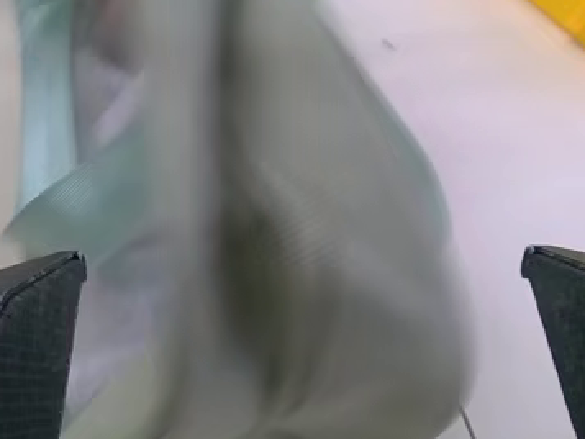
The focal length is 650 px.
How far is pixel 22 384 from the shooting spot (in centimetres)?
7.2

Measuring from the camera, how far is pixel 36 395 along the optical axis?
7.6cm

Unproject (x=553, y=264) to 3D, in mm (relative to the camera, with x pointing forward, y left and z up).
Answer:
(97, -38, -7)

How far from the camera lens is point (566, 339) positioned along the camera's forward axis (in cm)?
9.4

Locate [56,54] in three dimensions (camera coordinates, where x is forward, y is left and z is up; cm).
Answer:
(25.0, 9.3, 6.5)

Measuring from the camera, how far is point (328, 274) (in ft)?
0.35

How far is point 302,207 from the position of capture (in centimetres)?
10.7

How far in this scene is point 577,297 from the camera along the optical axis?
0.09 m

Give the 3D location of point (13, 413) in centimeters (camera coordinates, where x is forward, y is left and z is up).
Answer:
(6.9, 3.1, -2.2)

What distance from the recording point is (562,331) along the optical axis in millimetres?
95

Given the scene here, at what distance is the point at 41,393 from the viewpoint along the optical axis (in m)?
0.08

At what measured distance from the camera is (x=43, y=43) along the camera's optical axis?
0.25 meters
